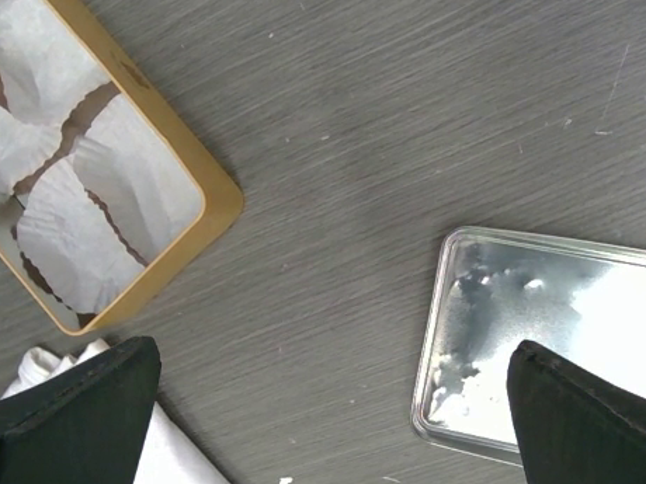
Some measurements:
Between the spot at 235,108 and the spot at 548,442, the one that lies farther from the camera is the spot at 235,108.
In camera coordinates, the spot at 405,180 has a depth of 33 cm.
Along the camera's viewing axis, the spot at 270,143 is 35 cm out.
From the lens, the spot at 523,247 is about 32 cm away.
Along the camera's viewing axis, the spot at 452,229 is 33 cm out.
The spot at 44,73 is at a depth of 37 cm.
